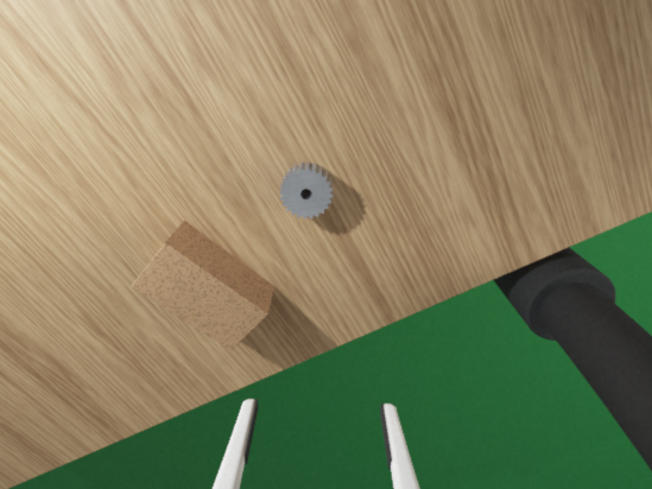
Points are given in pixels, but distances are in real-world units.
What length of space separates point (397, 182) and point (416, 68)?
0.098 m

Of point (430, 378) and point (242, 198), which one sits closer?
point (242, 198)

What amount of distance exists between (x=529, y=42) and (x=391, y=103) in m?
0.117

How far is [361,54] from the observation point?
32.1cm

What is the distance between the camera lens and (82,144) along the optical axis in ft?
1.155

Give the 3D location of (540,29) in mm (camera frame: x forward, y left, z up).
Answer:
(314, -171, 171)

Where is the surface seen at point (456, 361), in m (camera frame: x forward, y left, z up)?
(1.420, -0.474, -0.426)

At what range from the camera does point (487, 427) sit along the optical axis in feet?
5.151

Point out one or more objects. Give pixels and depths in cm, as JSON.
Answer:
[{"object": "gear", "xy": [306, 181], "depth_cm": 34.3}, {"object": "box", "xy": [206, 286], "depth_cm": 35.6}]

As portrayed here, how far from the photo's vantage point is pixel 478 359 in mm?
1415

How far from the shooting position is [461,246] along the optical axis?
0.397 metres

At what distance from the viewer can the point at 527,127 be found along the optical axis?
0.347 m

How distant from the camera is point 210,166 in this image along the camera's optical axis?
1.185 ft

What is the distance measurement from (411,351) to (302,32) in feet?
4.149

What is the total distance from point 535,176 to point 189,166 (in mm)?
323

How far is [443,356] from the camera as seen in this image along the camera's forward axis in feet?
4.627
